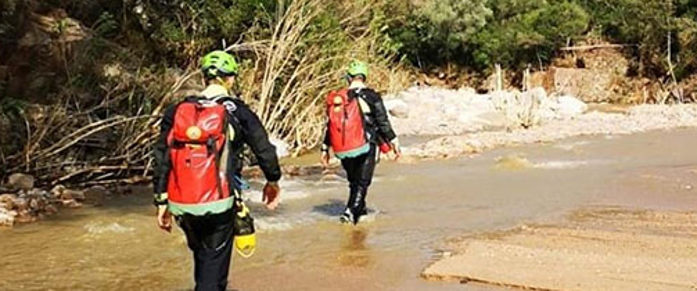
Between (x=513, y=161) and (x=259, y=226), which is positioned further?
(x=513, y=161)

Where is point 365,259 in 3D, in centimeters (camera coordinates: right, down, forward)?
(17, 112, 806)

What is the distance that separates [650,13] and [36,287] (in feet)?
119

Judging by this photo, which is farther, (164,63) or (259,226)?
(164,63)

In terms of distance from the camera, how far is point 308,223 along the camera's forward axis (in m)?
10.2

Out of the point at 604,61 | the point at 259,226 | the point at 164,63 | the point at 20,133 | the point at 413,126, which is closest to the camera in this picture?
the point at 259,226

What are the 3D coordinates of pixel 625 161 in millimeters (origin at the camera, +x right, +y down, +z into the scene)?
(5384, 308, 15808)

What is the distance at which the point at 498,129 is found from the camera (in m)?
24.9

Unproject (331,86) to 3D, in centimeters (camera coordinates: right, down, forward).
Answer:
(-37, -136, 1930)

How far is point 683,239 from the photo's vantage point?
808cm

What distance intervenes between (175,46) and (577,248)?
1325 cm

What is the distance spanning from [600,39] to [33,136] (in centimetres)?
3366

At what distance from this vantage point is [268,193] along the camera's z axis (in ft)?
19.4

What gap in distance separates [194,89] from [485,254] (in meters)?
11.5

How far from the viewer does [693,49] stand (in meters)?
38.2

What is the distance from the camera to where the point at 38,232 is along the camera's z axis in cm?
1022

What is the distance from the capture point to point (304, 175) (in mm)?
15441

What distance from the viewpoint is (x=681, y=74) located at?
127 ft

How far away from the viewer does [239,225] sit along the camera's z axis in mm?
5569

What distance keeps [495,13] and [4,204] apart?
3691 cm

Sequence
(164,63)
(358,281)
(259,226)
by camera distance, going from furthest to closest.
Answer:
(164,63), (259,226), (358,281)

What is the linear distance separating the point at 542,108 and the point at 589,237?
2075cm

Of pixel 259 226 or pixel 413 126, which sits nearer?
pixel 259 226
